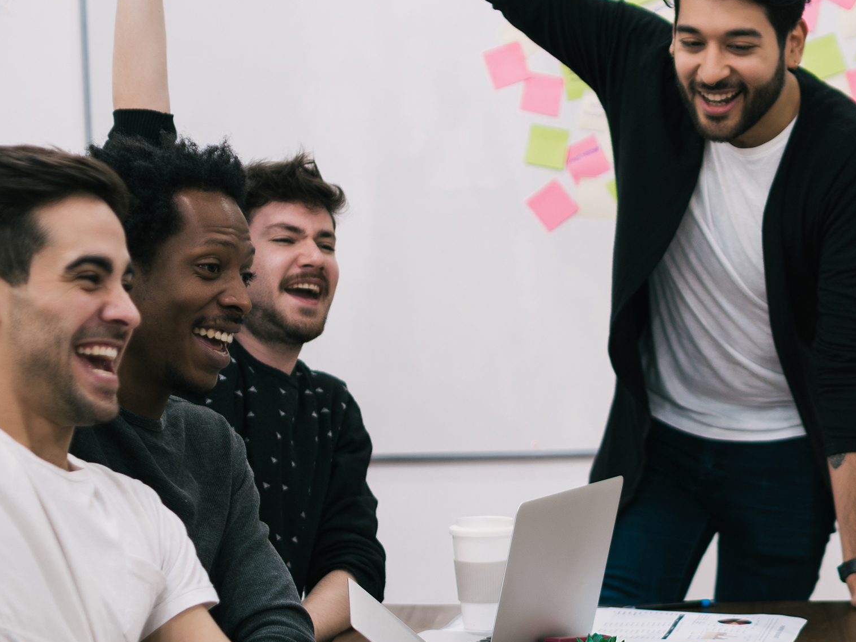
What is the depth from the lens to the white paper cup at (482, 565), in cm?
242.0
